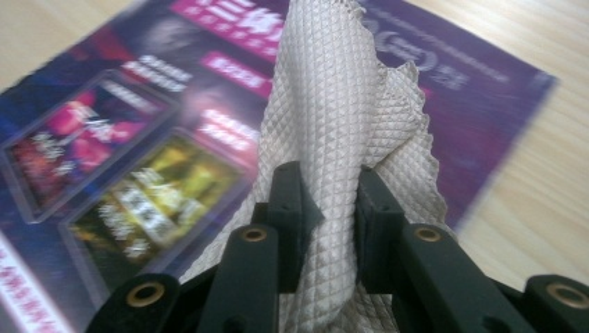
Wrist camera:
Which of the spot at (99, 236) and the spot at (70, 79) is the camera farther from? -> the spot at (70, 79)
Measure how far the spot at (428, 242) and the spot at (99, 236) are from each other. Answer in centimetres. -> 11.1 centimetres
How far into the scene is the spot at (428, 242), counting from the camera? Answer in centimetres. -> 6.2 centimetres
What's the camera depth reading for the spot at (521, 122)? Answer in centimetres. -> 12.9 centimetres
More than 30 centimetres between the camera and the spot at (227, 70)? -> no
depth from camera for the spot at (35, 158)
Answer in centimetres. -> 12.3 centimetres
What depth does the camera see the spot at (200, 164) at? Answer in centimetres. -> 12.1 centimetres
